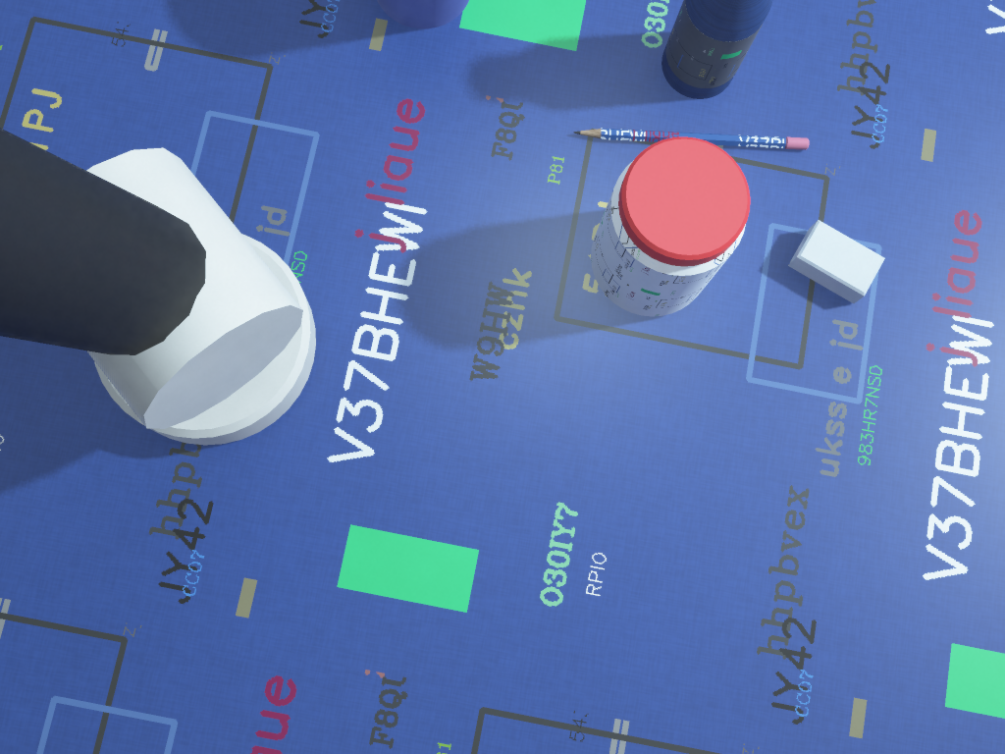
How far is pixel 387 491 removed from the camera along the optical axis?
0.647 m

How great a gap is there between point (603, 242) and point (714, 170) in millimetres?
78

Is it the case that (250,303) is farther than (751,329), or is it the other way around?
(751,329)

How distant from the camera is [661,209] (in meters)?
0.570

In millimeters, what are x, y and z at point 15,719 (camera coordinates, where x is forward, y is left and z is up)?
(613, 265, -186)

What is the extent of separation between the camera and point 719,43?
2.079ft

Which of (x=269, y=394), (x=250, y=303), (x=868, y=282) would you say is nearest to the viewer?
(x=250, y=303)

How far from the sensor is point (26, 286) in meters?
0.374

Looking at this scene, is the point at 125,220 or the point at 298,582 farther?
the point at 298,582

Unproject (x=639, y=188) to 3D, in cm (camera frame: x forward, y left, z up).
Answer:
(57.2, -6.9, 9.6)

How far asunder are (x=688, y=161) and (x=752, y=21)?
4.04 inches

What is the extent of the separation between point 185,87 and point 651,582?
407 mm

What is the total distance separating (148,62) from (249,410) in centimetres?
23.7

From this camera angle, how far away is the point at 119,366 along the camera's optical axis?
51.1 cm

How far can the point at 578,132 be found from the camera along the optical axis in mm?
690

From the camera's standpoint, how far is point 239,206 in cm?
67.6

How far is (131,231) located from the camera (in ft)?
1.425
